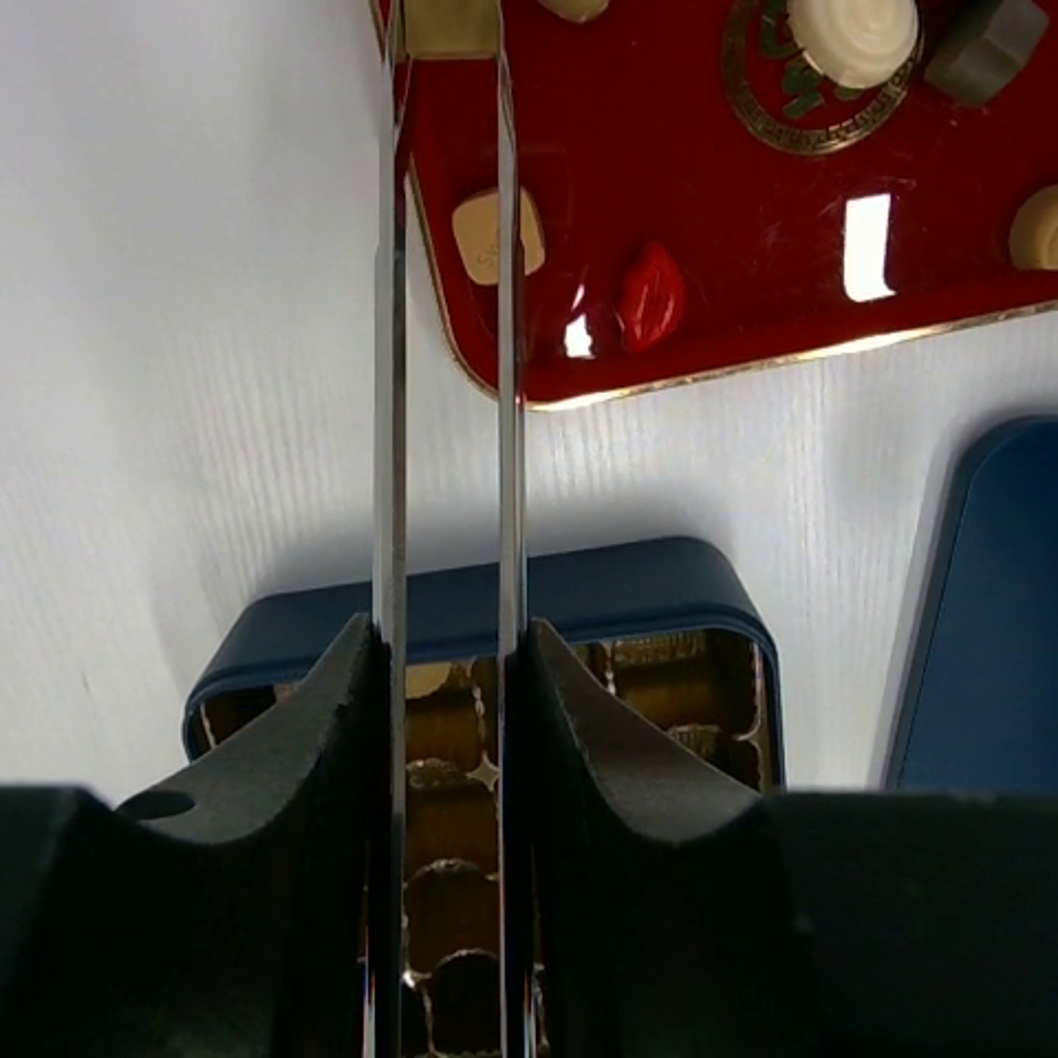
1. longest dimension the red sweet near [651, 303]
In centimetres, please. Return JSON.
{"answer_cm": 3.1}
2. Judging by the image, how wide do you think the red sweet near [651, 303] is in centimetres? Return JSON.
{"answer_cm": 1.9}
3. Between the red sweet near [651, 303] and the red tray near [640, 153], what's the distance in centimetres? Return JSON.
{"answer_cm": 4.3}
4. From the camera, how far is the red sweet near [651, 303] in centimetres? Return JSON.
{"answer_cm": 25.6}
